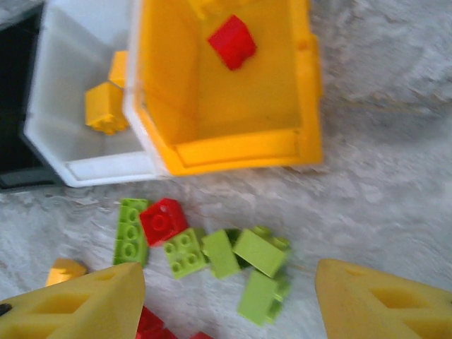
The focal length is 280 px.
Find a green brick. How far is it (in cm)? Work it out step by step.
Position in the image: (186, 257)
Endpoints: (181, 232), (195, 271)
Apparent size = sqrt((195 - 181)^2 + (271 - 232)^2) = 41 px
True size ≈ 3.2 cm
Distance from the camera = focal length * true size / apparent size = 280 * 3.2 / 41 = 21.9 cm
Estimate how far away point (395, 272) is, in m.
0.180
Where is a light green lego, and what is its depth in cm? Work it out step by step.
Position in the image: (267, 252)
Endpoints: (241, 234), (284, 262)
Apparent size = sqrt((284 - 241)^2 + (262 - 234)^2) = 51 px
True size ≈ 3.4 cm
Distance from the camera = focal length * true size / apparent size = 280 * 3.4 / 51 = 18.7 cm
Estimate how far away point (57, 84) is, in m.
0.260
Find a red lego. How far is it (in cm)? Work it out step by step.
Position in the image: (233, 42)
Endpoints: (220, 27), (247, 58)
Apparent size = sqrt((247 - 220)^2 + (58 - 27)^2) = 41 px
True size ≈ 3.6 cm
Distance from the camera = focal length * true size / apparent size = 280 * 3.6 / 41 = 24.6 cm
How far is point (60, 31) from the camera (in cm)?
26.8
